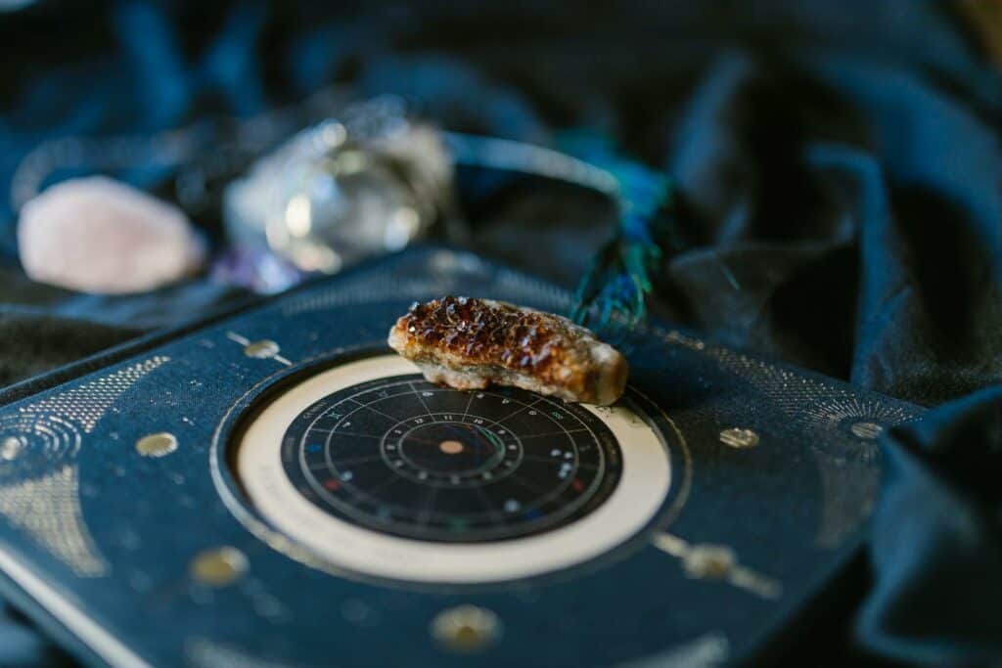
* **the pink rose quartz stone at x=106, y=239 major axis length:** 2.3 in.
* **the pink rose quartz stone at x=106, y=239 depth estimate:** 18.0 in.
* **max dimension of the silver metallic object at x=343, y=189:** 3.0 in.
